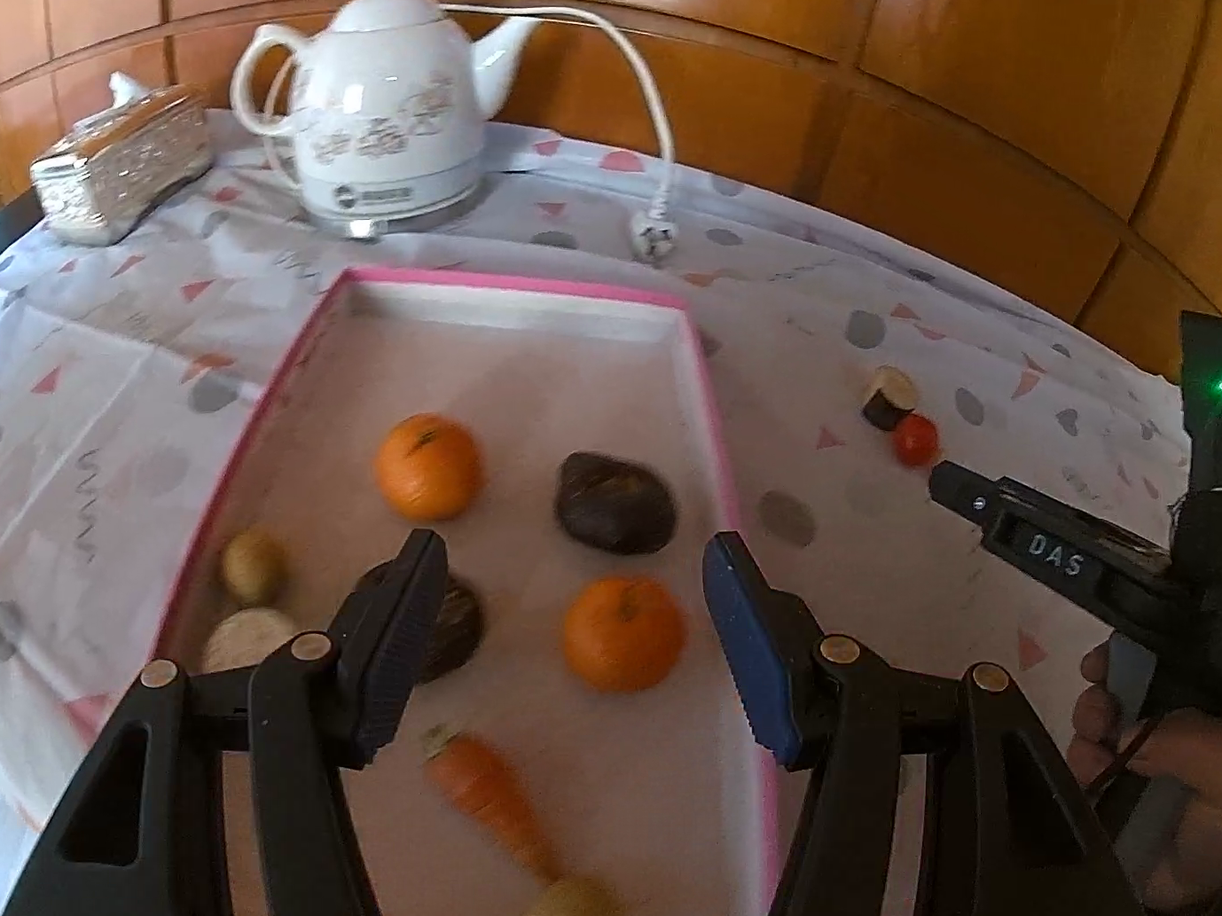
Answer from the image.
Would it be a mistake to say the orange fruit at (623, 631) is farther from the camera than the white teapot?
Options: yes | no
yes
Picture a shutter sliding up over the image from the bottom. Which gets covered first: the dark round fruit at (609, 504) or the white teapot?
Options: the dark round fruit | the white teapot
the dark round fruit
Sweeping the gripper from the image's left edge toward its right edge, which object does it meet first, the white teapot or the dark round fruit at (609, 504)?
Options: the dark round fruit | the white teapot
the white teapot
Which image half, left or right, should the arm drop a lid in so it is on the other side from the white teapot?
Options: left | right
right
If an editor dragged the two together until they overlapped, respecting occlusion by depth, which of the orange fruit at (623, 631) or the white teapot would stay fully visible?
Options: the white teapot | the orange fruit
the orange fruit
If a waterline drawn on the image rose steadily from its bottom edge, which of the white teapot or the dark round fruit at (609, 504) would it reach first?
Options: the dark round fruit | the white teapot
the dark round fruit
